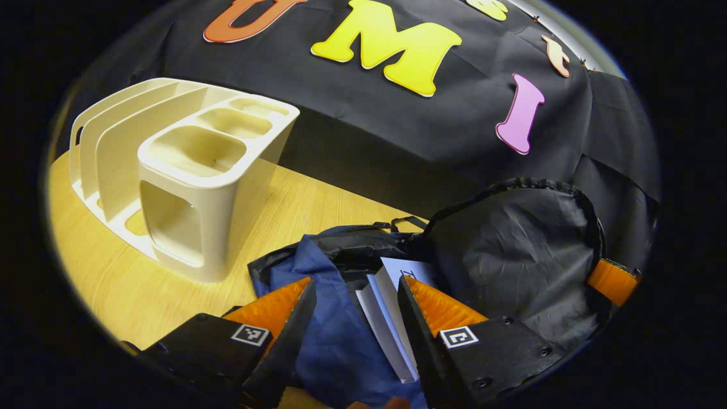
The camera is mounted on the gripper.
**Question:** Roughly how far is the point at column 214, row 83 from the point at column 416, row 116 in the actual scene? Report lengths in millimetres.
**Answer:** About 558 mm apart.

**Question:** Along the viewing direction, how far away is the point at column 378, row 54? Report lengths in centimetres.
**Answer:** Depth: 37.3 cm.

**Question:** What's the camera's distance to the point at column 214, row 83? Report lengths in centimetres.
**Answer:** That's 33.8 cm.

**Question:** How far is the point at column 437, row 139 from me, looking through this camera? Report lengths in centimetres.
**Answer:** It's roughly 46.8 cm from the lens.

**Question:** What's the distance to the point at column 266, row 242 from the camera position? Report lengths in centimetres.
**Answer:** 26.7 cm.

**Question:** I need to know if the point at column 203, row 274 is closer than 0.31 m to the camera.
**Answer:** yes

